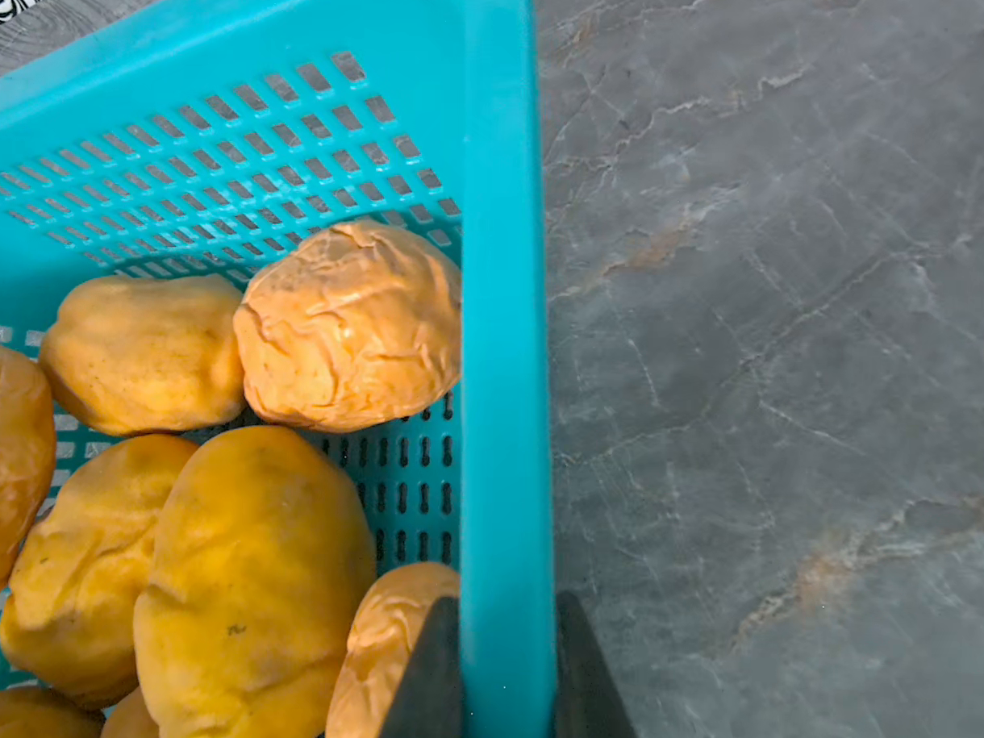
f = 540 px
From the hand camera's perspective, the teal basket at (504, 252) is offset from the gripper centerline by 58 mm up.
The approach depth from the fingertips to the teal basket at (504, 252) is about 17 mm.
